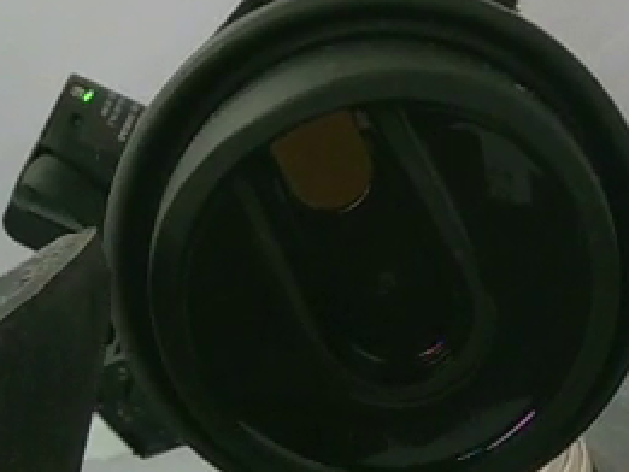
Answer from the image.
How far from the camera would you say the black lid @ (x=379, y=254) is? 16.4 cm
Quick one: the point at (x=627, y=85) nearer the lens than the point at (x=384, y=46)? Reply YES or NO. NO
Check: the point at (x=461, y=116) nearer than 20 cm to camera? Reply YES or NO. YES
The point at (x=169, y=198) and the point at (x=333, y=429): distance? 4.7 cm
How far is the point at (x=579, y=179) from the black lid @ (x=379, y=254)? 3.3 cm
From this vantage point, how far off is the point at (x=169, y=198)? 15.3 cm
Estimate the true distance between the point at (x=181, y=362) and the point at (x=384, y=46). 5.7 cm
